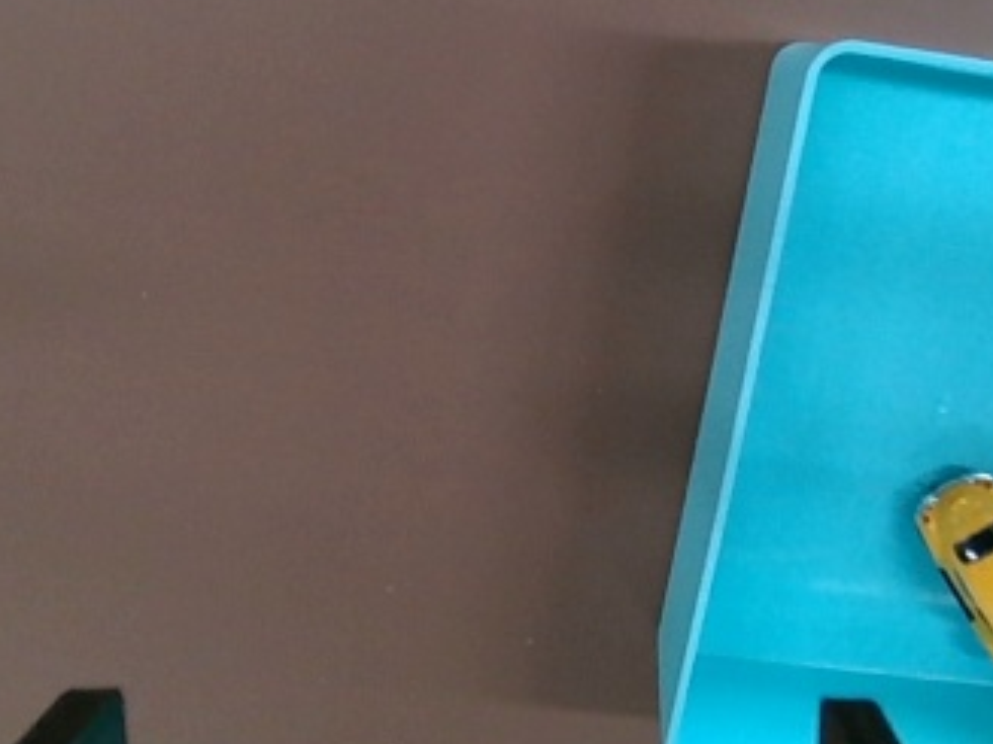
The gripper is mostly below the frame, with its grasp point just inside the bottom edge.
> For the car, what's the left/right correction for the gripper? Tell me briefly.
About 20.1 centimeters right, I think.
> Work out how far the car is from the camera's viewpoint. Tell me briefly.
Maybe 53.1 centimeters.
